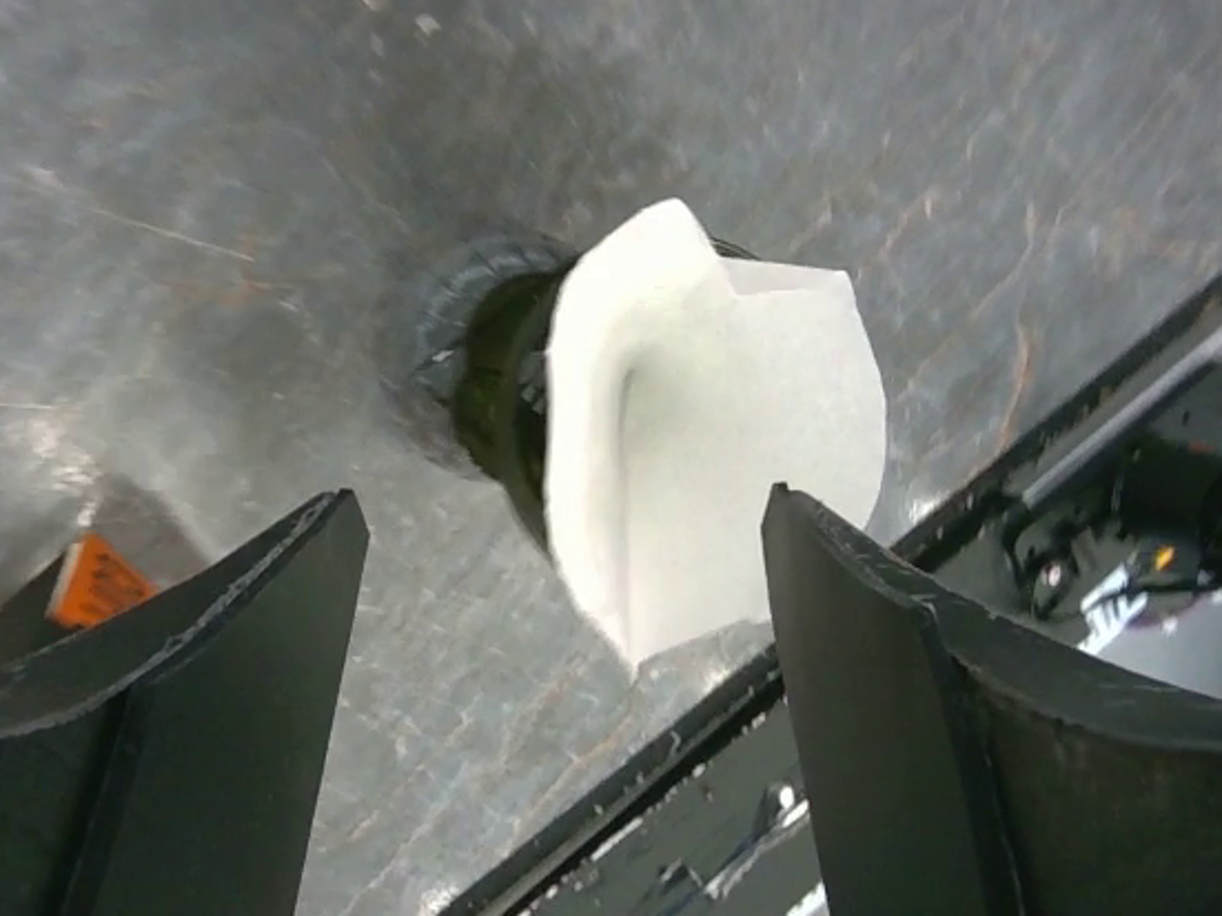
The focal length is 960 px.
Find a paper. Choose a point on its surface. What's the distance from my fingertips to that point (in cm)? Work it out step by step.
Where the fingertips would meet: at (560, 506), depth ≈ 14.9 cm
Paper: at (717, 382), depth ≈ 24.8 cm
Ahead = object depth − fingertip depth = 24.8 − 14.9 = 9.9 cm
Right of the fingertips ≈ 3.9 cm
Down from the fingertips ≈ -1.9 cm
Straight-line distance = √(ahead² + right² + down²) = √(9.9² + 3.9² + (-1.9)²) = 10.8 cm
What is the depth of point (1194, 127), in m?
0.57
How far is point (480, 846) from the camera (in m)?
0.47
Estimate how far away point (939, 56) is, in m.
0.50
